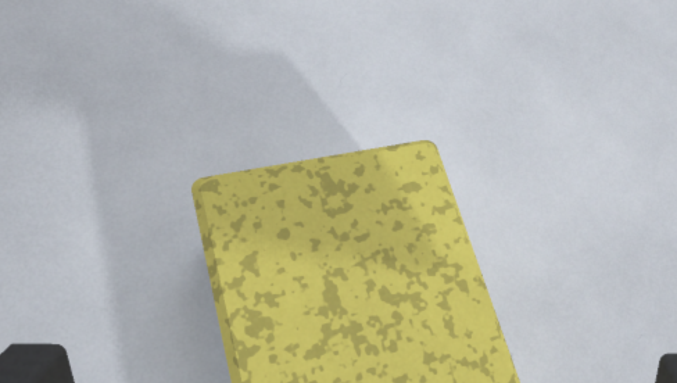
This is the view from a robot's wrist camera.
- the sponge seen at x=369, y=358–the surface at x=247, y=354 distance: 2.5 centimeters
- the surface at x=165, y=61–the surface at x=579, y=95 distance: 13.7 centimeters
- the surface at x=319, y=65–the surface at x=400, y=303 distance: 9.8 centimeters
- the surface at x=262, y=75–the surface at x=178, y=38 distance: 2.8 centimeters
